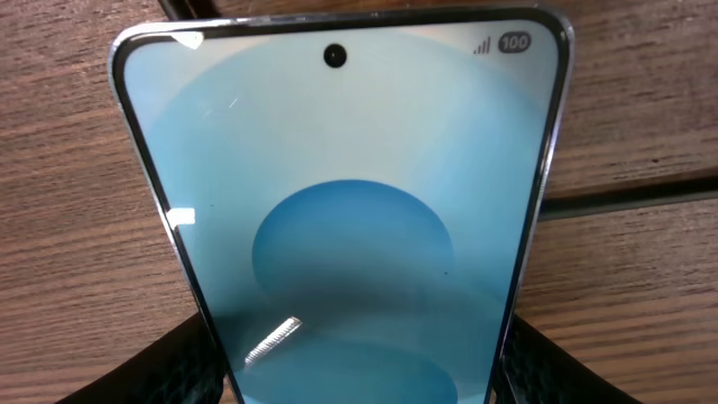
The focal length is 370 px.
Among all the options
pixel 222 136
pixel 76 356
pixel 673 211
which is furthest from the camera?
pixel 76 356

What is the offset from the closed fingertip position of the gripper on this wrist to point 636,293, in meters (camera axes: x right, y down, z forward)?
(0.076, -0.009, 0.002)

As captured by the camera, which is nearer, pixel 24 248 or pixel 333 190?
pixel 333 190

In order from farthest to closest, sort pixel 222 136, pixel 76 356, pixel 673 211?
pixel 76 356
pixel 673 211
pixel 222 136

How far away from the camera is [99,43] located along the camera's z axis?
6.8 centimetres

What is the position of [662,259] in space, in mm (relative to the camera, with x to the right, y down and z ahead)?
(78, 15, 93)

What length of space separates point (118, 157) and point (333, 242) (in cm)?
5.1

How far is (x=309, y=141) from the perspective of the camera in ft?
0.200

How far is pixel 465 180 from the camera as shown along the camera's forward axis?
64 mm

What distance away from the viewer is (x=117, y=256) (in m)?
0.090

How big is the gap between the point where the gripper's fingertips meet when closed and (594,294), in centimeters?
6.5

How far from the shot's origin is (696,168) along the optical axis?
0.265 feet

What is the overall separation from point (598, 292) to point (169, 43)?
114 millimetres

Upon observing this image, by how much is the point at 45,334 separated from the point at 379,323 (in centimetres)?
9.8

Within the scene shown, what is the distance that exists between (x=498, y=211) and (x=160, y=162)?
0.061 meters

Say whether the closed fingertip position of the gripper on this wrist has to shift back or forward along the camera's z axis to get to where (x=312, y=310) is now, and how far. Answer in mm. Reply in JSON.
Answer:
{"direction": "back", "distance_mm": 19}

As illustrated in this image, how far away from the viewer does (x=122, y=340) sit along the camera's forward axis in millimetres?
104

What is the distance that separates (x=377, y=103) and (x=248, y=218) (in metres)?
0.031

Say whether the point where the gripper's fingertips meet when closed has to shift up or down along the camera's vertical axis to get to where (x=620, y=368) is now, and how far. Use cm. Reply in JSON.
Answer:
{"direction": "down", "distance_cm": 1.8}

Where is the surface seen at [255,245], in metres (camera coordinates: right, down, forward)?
(-0.020, 0.008, 0.070)

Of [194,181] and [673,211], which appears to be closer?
[194,181]

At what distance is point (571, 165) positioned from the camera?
80 millimetres

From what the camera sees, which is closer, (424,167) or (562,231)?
(424,167)

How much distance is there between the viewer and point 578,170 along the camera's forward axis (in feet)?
0.265

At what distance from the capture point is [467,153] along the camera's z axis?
6.2 cm

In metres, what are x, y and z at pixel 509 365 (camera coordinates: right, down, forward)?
(0.036, 0.038, 0.086)

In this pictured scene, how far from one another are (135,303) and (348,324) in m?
0.062
